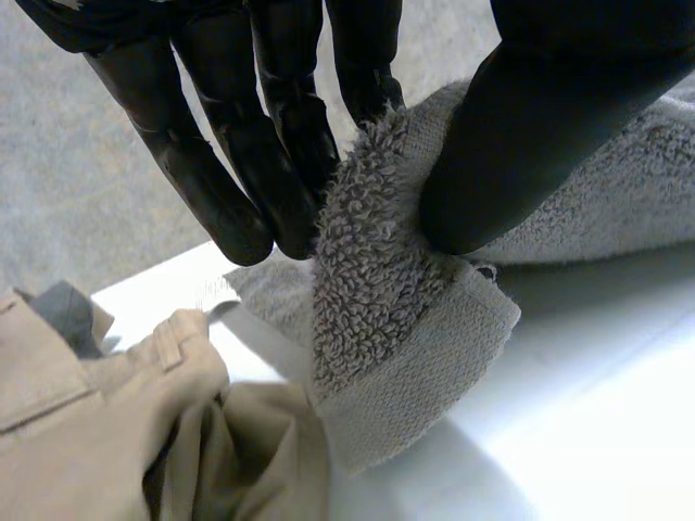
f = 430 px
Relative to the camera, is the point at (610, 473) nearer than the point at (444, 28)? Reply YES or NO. YES.
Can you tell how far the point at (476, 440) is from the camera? 177 millimeters.
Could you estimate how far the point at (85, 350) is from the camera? 308 millimeters.
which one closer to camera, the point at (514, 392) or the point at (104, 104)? The point at (514, 392).
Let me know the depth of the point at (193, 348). 275 millimeters.
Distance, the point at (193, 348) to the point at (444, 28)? 659 millimeters.
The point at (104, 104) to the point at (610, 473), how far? 621 millimeters.
